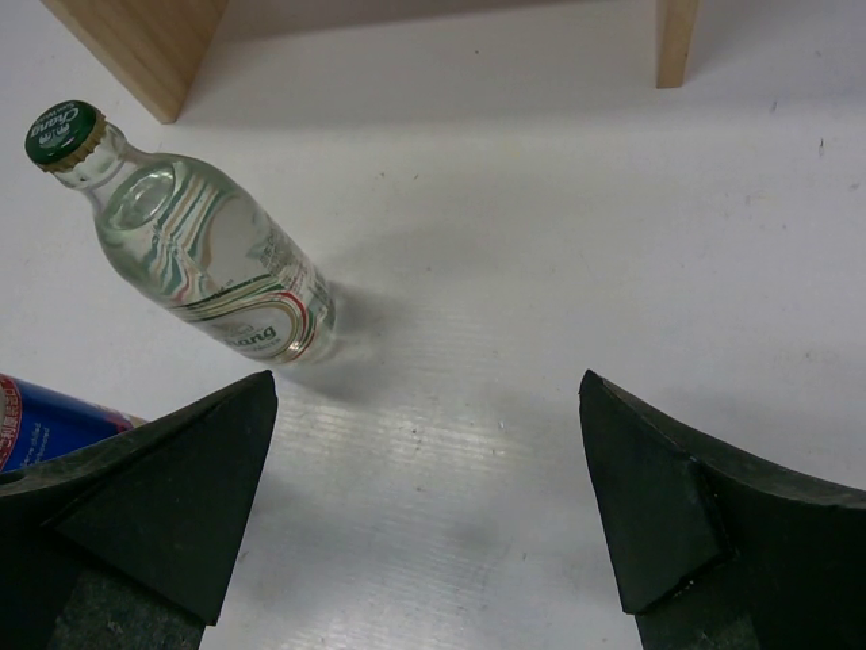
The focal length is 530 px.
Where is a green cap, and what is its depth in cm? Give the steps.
Position in the image: (68, 132)
Endpoints: (36, 163), (92, 106)
Span in the image = √((92 - 36)² + (163 - 106)²) = 80 px
Actual span ≈ 2.6 cm
Depth = focal length · actual span / span in the image = 530 · 2.6 / 80 = 17.2 cm
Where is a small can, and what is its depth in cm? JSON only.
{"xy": [46, 425], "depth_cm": 20.0}
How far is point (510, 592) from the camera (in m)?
0.24
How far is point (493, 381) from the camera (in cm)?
28.1
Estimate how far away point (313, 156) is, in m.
0.38
